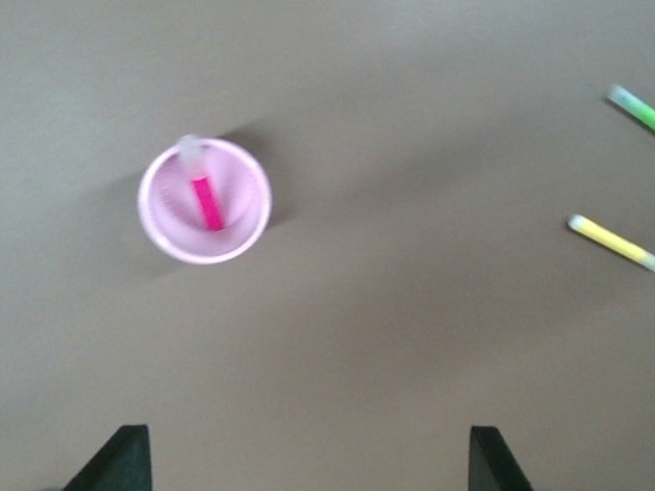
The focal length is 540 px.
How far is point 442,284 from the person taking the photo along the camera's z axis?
0.55m

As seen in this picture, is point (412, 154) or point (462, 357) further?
point (462, 357)

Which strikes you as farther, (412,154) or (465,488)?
(465,488)

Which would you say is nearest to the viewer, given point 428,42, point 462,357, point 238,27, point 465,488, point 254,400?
point 238,27

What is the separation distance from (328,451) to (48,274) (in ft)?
1.06

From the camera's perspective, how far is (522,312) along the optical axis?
0.58 metres

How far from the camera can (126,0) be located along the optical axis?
1.453 feet

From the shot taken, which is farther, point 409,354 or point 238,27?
point 409,354

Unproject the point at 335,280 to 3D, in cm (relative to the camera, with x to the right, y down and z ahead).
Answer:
(0.8, 3.4, 52.8)

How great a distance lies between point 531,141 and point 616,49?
0.411ft

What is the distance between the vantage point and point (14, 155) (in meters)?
0.45

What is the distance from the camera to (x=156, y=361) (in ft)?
1.68

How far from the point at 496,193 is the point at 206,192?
0.29 m

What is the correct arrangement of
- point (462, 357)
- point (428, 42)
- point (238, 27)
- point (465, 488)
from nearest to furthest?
point (238, 27) < point (428, 42) < point (462, 357) < point (465, 488)

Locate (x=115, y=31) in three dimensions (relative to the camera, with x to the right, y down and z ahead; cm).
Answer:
(-17.2, -17.4, 44.6)

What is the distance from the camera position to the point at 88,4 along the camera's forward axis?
438mm

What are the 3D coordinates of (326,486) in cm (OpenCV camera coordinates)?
(0.0, 25.9, 57.7)

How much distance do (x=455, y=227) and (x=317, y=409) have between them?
233mm

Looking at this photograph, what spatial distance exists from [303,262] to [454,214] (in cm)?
15.7

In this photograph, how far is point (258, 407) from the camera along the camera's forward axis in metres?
0.54

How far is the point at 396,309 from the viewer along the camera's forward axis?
547 mm

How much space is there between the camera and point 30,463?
0.51 m

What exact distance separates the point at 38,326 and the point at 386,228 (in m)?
0.33
